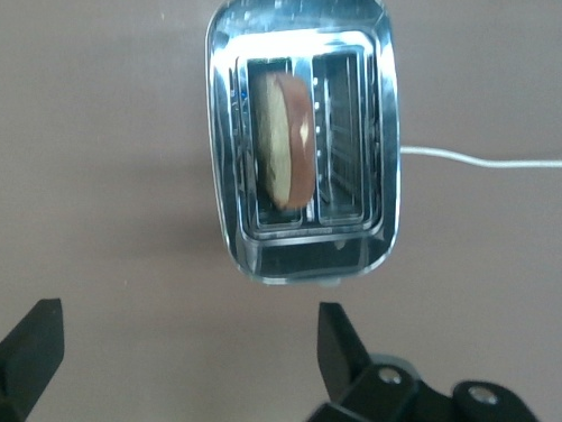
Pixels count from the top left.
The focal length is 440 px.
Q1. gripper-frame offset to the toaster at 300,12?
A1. 7.3 centimetres to the right / 15.0 centimetres up / 19.8 centimetres forward

